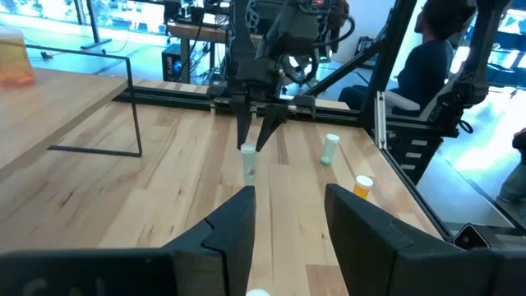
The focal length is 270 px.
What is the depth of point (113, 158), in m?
0.483
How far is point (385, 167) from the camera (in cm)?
58.5
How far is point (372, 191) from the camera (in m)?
0.501
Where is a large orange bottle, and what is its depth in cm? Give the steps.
Pixel: (17, 77)
Opposite edges: (17, 30), (17, 86)
Size in the image = 86 − 30 = 56 px
True size ≈ 7.0 cm
Distance = focal length × true size / size in the image = 270 × 7.0 / 56 = 33.8 cm
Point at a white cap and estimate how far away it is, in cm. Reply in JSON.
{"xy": [366, 182], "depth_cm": 42.1}
